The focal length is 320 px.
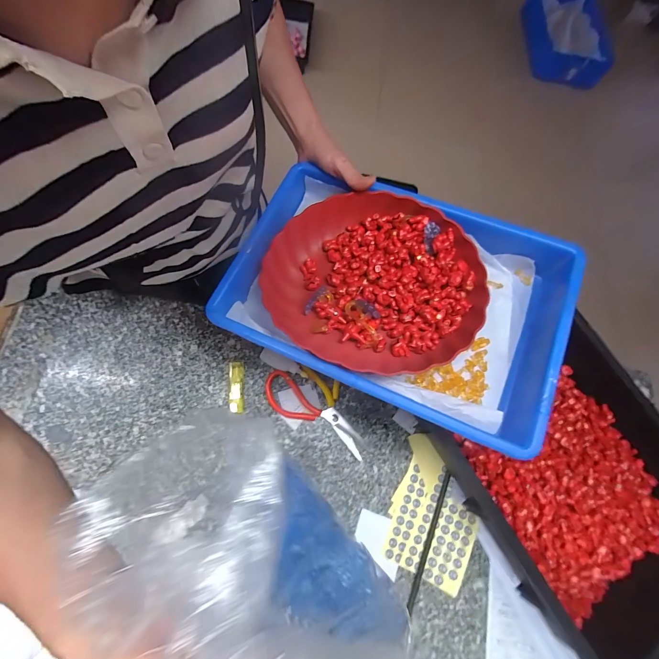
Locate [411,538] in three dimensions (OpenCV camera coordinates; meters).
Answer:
(0.121, 0.307, 0.475)

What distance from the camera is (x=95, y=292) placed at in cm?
51.7

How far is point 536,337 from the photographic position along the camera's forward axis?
383 millimetres

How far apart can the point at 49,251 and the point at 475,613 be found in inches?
25.74

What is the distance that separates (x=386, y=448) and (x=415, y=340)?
0.740 ft

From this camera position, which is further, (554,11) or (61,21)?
(554,11)

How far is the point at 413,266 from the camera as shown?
0.394 metres

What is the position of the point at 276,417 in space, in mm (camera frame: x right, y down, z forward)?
(-83, 136, 502)

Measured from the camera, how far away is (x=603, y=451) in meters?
0.507

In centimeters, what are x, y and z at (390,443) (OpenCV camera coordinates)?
(9.7, 18.0, 51.3)

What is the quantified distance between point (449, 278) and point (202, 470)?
0.426 metres

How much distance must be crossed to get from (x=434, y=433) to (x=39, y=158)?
456 millimetres

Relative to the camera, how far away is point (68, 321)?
502mm

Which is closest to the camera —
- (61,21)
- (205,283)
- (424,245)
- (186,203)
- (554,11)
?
(61,21)

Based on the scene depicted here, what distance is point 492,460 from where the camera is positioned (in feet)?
1.565

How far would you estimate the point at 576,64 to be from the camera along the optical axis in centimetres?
174.8

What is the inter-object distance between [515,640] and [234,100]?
723 millimetres

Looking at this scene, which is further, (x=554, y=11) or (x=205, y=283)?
(x=554, y=11)

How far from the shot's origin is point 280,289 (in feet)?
1.312

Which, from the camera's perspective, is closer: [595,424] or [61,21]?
[61,21]

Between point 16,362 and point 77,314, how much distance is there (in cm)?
10.2

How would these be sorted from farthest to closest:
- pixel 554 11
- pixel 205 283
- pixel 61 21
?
pixel 554 11
pixel 205 283
pixel 61 21

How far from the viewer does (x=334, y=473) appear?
48.5cm
